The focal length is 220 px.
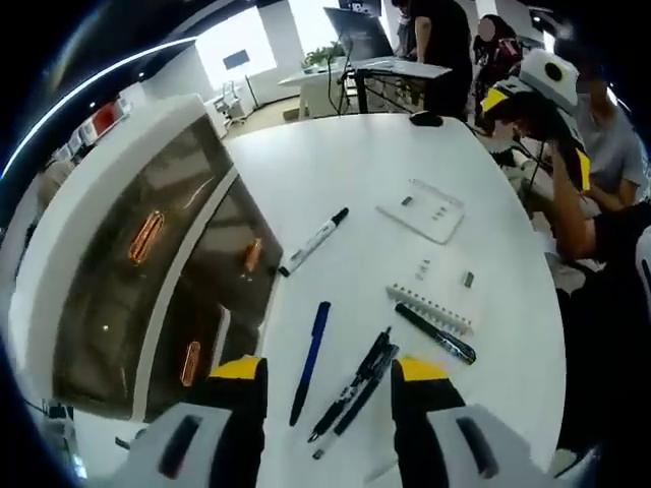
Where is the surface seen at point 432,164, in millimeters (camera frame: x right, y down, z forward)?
(191, -175, 337)

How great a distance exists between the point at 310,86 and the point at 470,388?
219.2 centimetres

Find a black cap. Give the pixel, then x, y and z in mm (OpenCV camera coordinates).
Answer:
(341,215), at (16, -60, 291)

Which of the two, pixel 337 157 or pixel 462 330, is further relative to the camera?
pixel 337 157

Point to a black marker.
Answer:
(435, 333)

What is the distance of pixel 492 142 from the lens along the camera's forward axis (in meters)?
1.487

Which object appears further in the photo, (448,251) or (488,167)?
(488,167)

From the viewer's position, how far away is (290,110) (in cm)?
248.4

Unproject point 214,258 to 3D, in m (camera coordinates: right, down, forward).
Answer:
(-0.092, 0.000, 0.155)

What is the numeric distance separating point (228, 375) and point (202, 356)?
7.6cm

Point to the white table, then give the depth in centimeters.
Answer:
(346,163), 37.6 centimeters

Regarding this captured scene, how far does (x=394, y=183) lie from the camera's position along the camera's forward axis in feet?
1.050

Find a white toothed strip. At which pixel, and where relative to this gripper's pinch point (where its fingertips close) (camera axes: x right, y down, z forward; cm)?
(427,308), offset (10.3, 0.0, 7.5)

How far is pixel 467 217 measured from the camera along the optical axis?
0.259 metres

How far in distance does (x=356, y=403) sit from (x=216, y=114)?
415.3 cm

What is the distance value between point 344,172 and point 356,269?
0.659 feet

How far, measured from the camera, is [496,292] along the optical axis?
19.3 centimetres

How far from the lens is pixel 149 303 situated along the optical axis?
91 millimetres

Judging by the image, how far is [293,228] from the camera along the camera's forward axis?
0.305 meters

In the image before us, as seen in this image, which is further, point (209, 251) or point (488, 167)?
point (488, 167)

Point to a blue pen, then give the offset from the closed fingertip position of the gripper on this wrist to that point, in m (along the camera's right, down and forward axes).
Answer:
[310, 358], offset (-0.016, 0.050, 0.075)

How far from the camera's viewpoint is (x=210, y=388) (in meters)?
0.068
